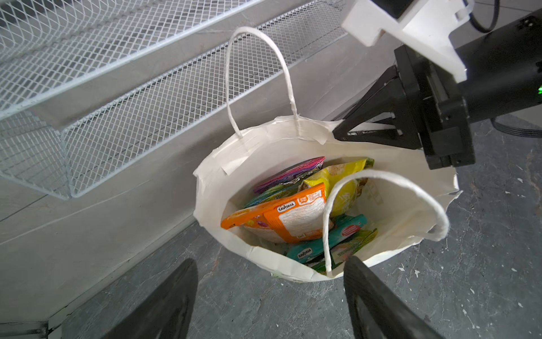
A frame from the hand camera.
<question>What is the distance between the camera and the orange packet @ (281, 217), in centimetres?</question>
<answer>22.4 centimetres.</answer>
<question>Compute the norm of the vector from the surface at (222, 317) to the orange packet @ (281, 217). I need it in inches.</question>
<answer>10.4 inches.</answer>
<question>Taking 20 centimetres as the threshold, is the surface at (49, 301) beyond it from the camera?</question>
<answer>Yes.</answer>
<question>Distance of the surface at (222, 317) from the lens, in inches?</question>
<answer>13.8 inches.</answer>
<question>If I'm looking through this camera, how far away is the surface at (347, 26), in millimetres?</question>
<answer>135 millimetres.</answer>
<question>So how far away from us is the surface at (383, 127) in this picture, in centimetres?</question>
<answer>19.5 centimetres.</answer>
